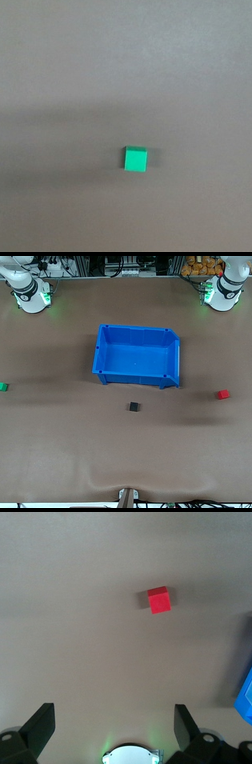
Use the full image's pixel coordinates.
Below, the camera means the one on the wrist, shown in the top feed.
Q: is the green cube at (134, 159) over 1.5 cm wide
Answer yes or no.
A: Yes
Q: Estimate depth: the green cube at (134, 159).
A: Approx. 20.3 in
